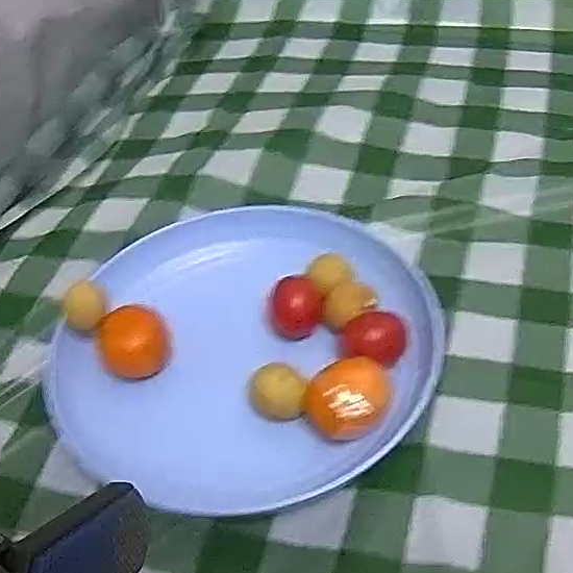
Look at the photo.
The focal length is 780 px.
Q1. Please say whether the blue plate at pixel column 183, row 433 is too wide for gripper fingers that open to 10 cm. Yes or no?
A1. Yes

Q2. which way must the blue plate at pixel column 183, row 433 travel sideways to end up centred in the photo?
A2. Right

